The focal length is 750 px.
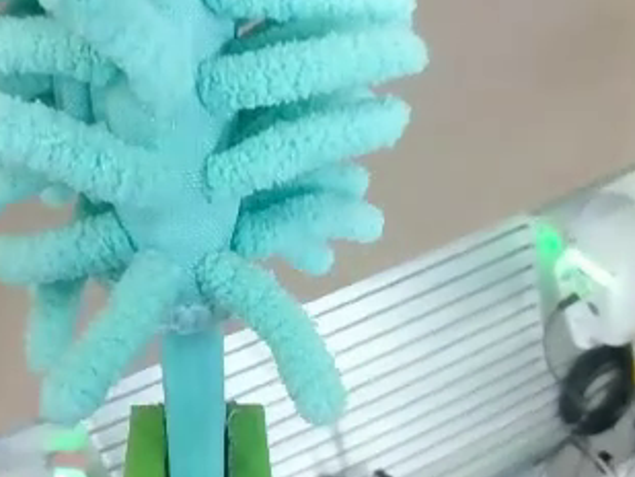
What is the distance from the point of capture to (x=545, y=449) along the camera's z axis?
109.5 centimetres

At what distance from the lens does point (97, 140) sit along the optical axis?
91 mm

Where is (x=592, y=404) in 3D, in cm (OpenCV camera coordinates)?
(42.8, 24.7, 107.9)

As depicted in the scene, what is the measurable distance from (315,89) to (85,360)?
0.165 ft

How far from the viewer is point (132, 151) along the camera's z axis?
0.09 m

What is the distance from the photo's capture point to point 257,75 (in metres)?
0.10

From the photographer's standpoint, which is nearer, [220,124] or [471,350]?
[220,124]

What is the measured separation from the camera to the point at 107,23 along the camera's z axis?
8.2cm

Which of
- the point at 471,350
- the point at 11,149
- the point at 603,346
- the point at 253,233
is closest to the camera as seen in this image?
the point at 11,149

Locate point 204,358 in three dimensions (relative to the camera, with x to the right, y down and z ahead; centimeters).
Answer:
(-1.8, 1.9, 11.5)

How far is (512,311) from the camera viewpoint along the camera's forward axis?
96.3cm

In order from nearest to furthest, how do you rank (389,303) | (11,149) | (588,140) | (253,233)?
(11,149) < (253,233) < (588,140) < (389,303)

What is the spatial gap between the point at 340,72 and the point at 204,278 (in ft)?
0.11

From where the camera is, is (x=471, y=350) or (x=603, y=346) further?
(x=603, y=346)

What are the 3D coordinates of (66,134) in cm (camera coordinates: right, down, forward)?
(-3.1, -1.3, 8.9)

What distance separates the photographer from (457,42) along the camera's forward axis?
2.085 feet

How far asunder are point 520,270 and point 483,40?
0.38 m

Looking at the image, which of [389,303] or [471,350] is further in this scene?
[471,350]

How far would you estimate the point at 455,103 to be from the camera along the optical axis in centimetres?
65.6

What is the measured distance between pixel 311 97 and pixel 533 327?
94.5cm

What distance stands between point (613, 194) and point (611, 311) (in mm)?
154

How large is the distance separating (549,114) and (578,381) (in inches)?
20.17

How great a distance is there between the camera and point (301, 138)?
0.338ft
